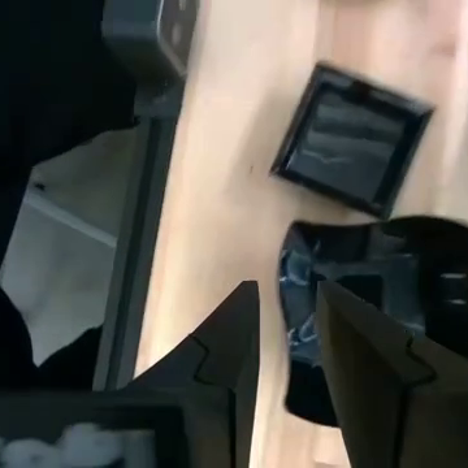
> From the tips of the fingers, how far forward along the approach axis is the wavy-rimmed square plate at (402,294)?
~3.4 in
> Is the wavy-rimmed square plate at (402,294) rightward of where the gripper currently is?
yes
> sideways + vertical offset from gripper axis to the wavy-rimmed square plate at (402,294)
2.3 in right; 1.7 in down
